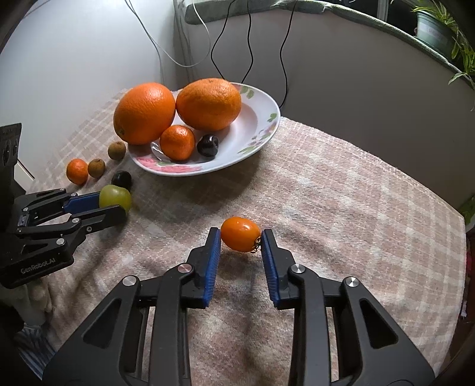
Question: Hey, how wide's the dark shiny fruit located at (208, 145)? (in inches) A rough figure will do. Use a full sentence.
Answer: The true width of the dark shiny fruit located at (208, 145) is 1 inch.

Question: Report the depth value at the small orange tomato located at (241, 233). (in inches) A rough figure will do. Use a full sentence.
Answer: Along the camera's viewing axis, the small orange tomato located at (241, 233) is 5 inches out.

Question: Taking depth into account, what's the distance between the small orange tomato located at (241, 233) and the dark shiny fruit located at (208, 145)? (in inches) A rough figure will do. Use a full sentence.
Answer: The straight-line distance between the small orange tomato located at (241, 233) and the dark shiny fruit located at (208, 145) is 4 inches.

